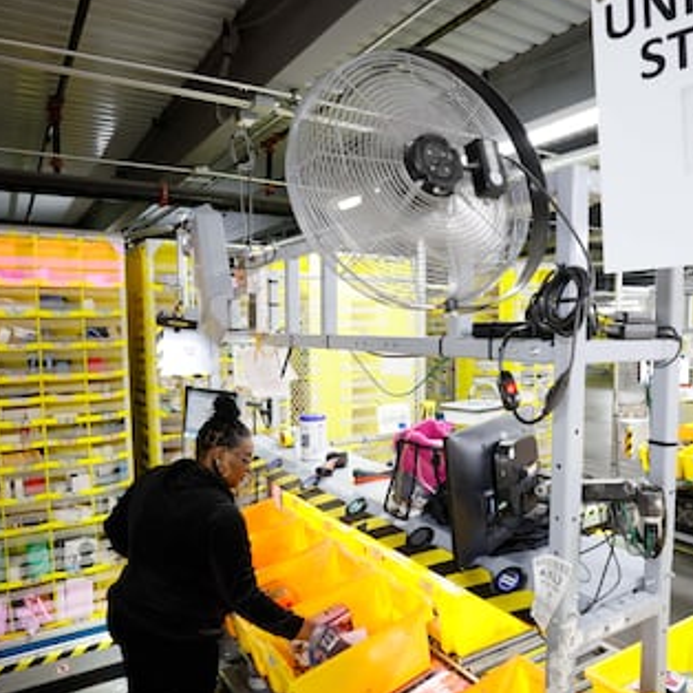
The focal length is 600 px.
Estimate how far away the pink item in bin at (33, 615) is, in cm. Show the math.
Opposite edges: (20, 626), (45, 601)
Real size ~ 24.4 cm
Size in pixels = sqrt((45 - 20)**2 + (626 - 601)**2) = 35 px
Distance = focal length * real size / size in pixels = 600 * 24.4 / 35 = 418.3 cm
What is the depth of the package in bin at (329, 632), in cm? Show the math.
Opposite edges: (293, 655), (353, 616)
Real size ~ 26.0 cm
Size in pixels = sqrt((353 - 293)**2 + (655 - 616)**2) = 72 px
Distance = focal length * real size / size in pixels = 600 * 26.0 / 72 = 216.7 cm
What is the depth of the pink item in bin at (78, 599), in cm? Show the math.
Opposite edges: (78, 578), (78, 620)
Real size ~ 30.1 cm
Size in pixels = 620 - 578 = 42 px
Distance = focal length * real size / size in pixels = 600 * 30.1 / 42 = 430.0 cm
